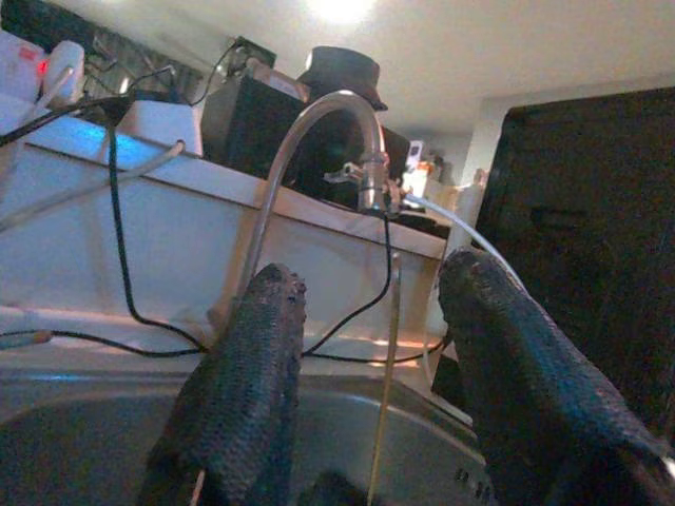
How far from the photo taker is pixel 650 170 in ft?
1.639

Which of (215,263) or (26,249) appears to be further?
(215,263)

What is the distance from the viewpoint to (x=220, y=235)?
0.531 m

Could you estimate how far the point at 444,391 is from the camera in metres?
0.614

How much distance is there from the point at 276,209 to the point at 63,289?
25.0cm

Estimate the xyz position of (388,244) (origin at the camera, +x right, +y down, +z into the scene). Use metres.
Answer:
(0.068, -0.014, 0.609)

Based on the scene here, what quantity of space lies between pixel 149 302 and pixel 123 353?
0.062m

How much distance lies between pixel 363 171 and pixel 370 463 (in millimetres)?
385

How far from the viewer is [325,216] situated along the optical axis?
591 millimetres

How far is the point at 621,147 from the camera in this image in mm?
531

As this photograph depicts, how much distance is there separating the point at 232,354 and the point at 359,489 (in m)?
0.568

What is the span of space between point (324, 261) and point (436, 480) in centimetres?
31.4

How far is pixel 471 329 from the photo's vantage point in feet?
0.276

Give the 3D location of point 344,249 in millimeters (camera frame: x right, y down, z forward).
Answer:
(6, -7, 642)

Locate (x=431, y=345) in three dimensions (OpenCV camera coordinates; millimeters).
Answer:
(148, 147, 694)

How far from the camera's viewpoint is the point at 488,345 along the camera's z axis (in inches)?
3.01

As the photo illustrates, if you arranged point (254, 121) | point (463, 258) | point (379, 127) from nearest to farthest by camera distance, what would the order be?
point (463, 258), point (379, 127), point (254, 121)

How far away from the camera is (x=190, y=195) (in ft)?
1.642

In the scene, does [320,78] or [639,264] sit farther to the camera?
[320,78]

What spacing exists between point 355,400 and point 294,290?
502 millimetres

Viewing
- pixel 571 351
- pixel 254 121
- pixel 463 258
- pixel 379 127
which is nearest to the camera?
pixel 571 351

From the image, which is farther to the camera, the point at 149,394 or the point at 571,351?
the point at 149,394

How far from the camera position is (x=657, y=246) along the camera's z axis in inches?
18.69
